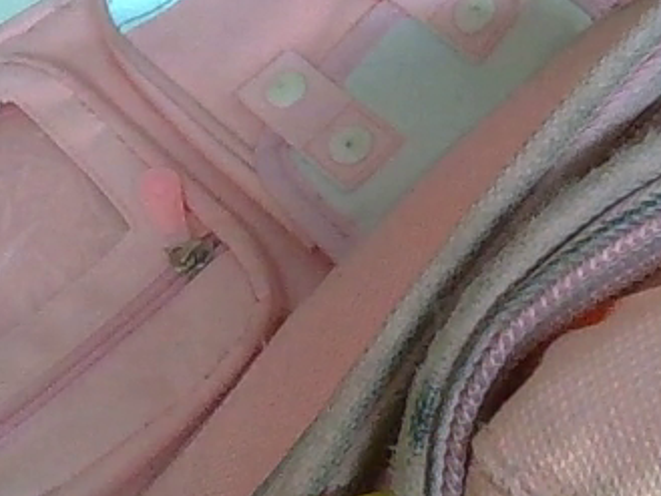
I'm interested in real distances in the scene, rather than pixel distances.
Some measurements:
How distant is point (x=163, y=51) from point (x=641, y=35)? A rough figure will do. Approx. 9 inches.
which of point (x=483, y=310) and point (x=117, y=91) does the camera see from farther away Point (x=117, y=91).
Point (x=641, y=35) is how far from the camera? A rough figure will do. Approx. 3 inches.
Which of point (x=649, y=99) and point (x=47, y=87) is at the front, depth-wise? Point (x=649, y=99).
Between point (x=483, y=310) and point (x=117, y=91), what's the distance? A rough figure will do. Approx. 9 inches.
in the picture how much farther away point (x=163, y=51) is than point (x=483, y=322)
A rough figure will do. Approx. 8 inches.
